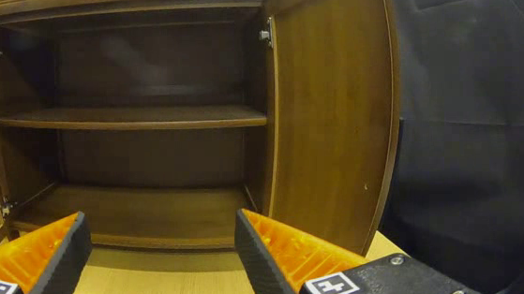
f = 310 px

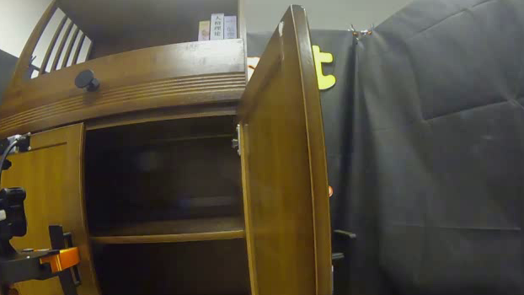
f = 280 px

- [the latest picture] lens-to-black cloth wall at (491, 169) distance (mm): 508
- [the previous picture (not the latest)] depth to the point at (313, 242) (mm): 125
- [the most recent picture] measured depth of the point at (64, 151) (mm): 395
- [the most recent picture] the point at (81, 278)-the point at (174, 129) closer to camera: point at (81, 278)
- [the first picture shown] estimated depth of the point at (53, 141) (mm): 696
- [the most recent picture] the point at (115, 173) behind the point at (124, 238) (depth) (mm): 346
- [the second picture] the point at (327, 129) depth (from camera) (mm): 1150
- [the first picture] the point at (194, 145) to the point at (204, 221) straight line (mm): 283
